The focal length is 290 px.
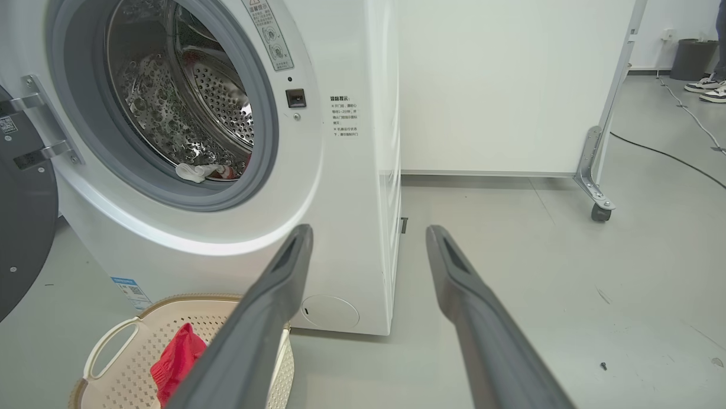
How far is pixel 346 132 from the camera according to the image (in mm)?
308

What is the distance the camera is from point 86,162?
40.5 centimetres

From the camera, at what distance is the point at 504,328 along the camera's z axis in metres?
0.066

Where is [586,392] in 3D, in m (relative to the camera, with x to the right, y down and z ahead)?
(0.345, 0.290, 0.440)

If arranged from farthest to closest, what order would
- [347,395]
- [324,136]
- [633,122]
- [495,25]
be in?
[633,122], [495,25], [347,395], [324,136]

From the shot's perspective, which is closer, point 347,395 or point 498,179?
point 347,395

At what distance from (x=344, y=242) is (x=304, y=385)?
0.264m

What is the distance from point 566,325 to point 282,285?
0.646 metres

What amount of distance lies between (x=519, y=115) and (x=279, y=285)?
88.0 cm

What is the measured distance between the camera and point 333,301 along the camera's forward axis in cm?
47.0

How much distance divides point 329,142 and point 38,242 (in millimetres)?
417

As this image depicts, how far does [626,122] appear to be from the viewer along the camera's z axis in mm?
1343

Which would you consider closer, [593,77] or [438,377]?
[438,377]

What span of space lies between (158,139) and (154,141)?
29mm

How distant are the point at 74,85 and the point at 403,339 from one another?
0.621 meters

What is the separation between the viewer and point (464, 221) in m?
0.821

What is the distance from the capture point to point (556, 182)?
0.963 m

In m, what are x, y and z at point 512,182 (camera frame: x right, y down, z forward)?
(0.496, -0.072, 0.977)

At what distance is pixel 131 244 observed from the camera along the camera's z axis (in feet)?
1.518

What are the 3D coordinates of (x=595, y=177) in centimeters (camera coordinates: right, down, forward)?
(68.2, -7.8, 85.6)

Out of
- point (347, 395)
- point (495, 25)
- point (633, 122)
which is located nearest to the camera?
point (347, 395)

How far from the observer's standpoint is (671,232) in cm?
72.6

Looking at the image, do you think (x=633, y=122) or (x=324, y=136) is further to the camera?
(x=633, y=122)
